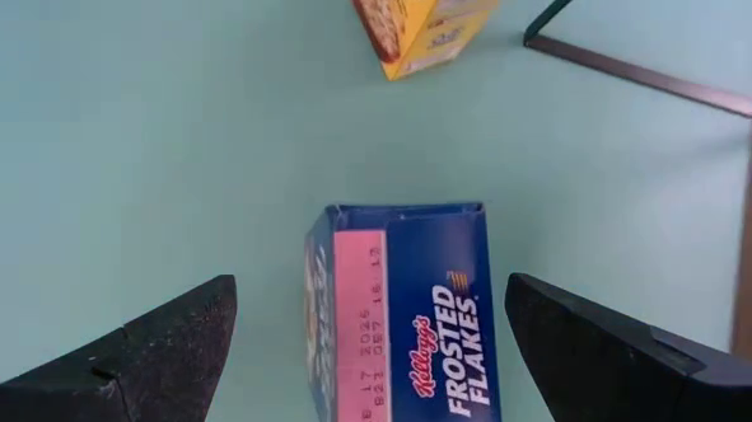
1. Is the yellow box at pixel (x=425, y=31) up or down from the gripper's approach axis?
Up.
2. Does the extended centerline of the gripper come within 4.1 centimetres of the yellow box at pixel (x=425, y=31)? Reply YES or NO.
NO.
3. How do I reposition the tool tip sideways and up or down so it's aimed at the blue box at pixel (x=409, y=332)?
Right 0.2 centimetres, down 0.2 centimetres.
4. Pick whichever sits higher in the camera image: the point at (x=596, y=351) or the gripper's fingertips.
The gripper's fingertips.
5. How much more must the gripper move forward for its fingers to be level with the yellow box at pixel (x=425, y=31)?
11.5 centimetres.
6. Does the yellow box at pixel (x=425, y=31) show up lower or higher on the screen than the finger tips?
Higher.
